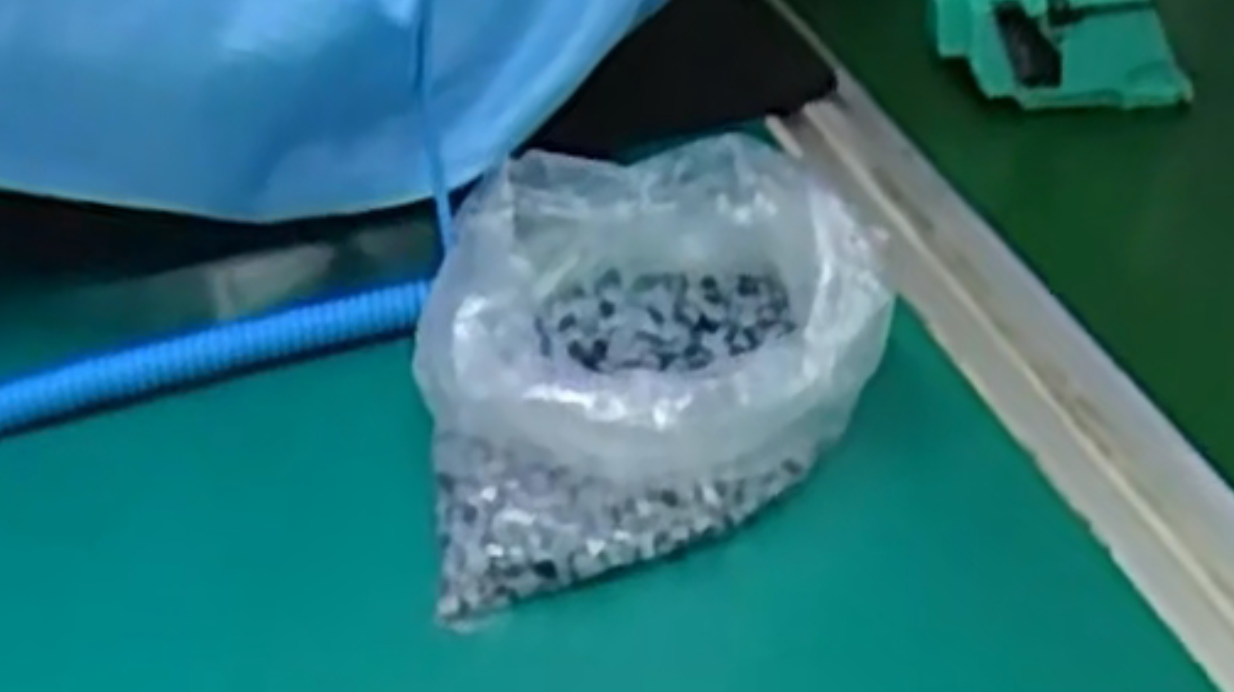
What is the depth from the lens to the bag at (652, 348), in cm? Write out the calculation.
Edge pixels: (543, 152), (543, 595)
Actual span across the view ≈ 10.8 cm
Apparent span = 595 - 152 = 443 px
Focal length ≈ 1800 px
Distance = focal length × actual span / apparent span = 1800 × 10.8 / 443 = 43.9 cm
